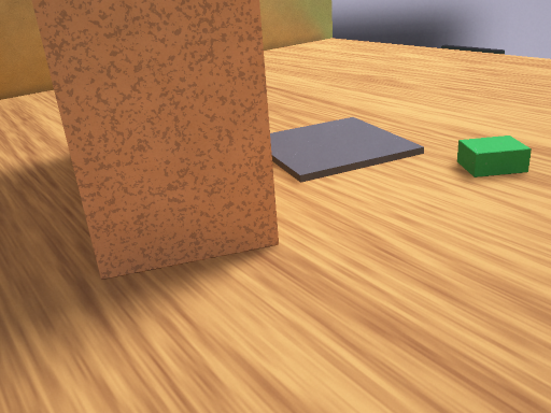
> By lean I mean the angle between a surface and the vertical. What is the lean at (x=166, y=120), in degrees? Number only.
0
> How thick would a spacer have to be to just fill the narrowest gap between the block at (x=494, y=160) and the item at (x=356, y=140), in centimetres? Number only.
3.0
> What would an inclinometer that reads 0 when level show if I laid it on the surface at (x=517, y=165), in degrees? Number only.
90
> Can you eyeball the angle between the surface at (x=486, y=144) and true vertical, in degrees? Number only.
90
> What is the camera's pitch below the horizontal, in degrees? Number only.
25
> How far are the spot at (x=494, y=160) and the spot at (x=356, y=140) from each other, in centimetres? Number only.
11.8
